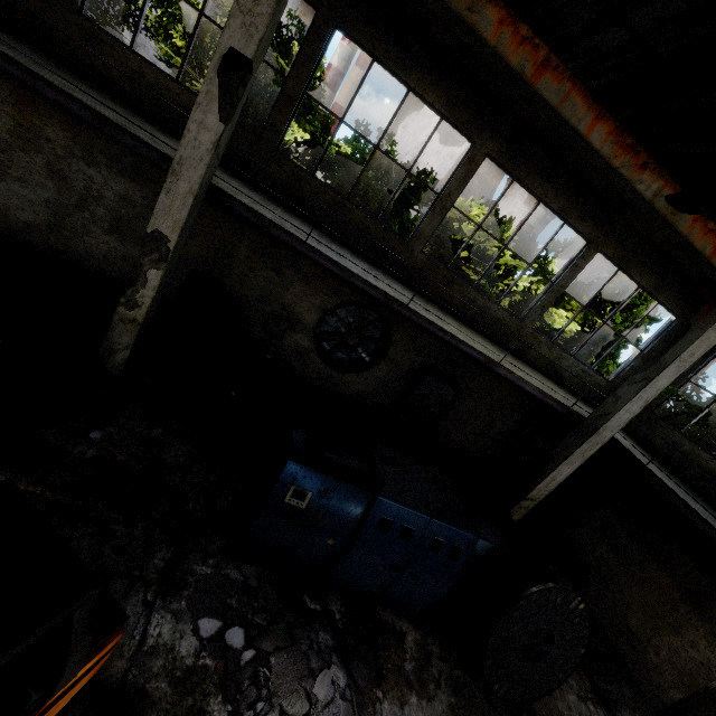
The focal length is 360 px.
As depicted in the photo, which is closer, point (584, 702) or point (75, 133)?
point (584, 702)

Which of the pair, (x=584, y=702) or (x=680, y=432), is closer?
(x=584, y=702)

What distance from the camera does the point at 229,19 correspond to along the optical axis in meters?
4.68

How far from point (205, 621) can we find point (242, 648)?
572mm

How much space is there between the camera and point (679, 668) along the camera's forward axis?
25.7ft

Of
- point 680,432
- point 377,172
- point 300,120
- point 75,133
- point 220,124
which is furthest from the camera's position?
point 377,172

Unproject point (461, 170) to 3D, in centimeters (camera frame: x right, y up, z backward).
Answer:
(243, 440, -840)

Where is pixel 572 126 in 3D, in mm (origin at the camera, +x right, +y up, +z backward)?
(3312, 3572, -5535)

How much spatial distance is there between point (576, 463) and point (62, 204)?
44.3ft

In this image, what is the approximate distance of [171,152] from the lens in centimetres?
604

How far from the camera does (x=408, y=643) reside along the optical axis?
5.86m

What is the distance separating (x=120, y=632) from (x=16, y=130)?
9.72 metres

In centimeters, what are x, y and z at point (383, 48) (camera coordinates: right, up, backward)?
(51, 630, -729)

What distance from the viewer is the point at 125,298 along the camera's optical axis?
618 centimetres

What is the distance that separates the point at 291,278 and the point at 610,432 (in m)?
8.56

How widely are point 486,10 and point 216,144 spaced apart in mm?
4141

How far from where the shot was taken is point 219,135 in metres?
5.23

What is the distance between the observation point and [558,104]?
17.7 feet

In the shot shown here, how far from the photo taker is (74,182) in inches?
312

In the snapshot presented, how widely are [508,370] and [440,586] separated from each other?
179 inches

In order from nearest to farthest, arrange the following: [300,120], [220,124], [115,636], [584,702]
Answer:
[115,636], [220,124], [584,702], [300,120]

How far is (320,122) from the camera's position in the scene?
698 inches

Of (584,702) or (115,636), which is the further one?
(584,702)
